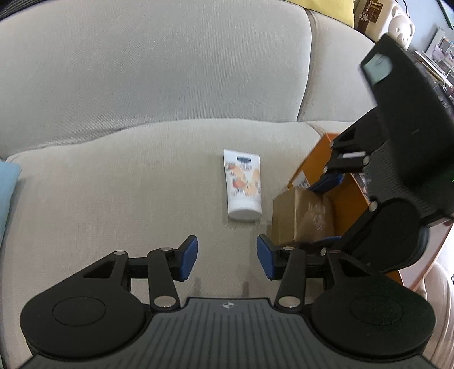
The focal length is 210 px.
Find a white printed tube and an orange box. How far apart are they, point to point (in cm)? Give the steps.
White printed tube: at (243, 184), depth: about 25.5 cm
Orange box: at (315, 164), depth: about 23.9 cm
Difference in the image plane: about 9.0 cm
Depth difference = 25.5 - 23.9 = 1.6 cm
Straight-line distance = sqrt(difference in the image plane^2 + depth difference^2) = sqrt(9.0^2 + 1.6^2) = 9.1 cm
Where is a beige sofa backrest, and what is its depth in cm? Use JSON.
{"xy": [170, 71], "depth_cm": 29.8}
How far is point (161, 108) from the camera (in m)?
0.33
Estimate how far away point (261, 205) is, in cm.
24.9
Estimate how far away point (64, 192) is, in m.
0.21
